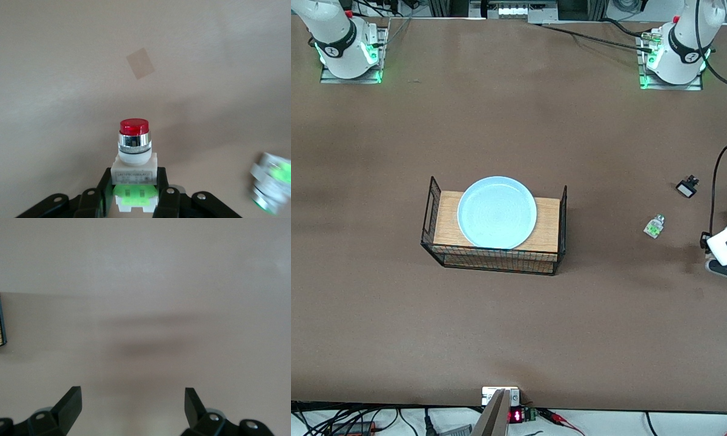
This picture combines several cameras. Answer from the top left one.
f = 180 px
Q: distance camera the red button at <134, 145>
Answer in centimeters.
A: 14.0
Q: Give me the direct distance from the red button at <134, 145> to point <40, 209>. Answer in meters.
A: 0.071
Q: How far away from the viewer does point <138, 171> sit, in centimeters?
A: 14.2
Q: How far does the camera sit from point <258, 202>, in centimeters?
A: 20.5
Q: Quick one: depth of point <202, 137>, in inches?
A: 8.5
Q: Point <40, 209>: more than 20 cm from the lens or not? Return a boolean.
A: False
